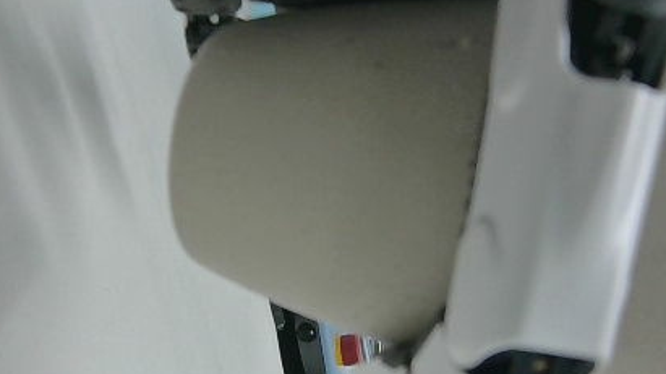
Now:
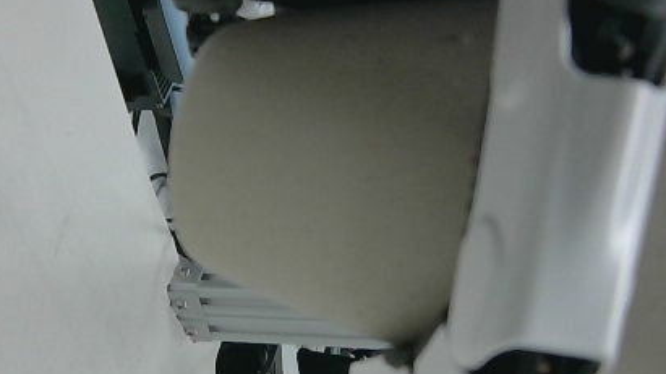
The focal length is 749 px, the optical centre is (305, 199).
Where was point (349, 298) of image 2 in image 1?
moved
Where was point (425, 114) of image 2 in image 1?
moved
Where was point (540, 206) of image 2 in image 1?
moved
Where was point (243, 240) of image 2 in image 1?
moved
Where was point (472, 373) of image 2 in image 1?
on the gripper
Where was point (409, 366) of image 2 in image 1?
on the gripper
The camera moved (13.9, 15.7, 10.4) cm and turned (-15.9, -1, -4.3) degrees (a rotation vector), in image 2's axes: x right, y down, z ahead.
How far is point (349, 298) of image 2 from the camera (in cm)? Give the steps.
In image 1: it moved, so can't triangulate
Estimated depth ≈ 11.0 cm
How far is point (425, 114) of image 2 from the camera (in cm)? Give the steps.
In image 1: it moved, so can't triangulate
Estimated depth ≈ 10.0 cm
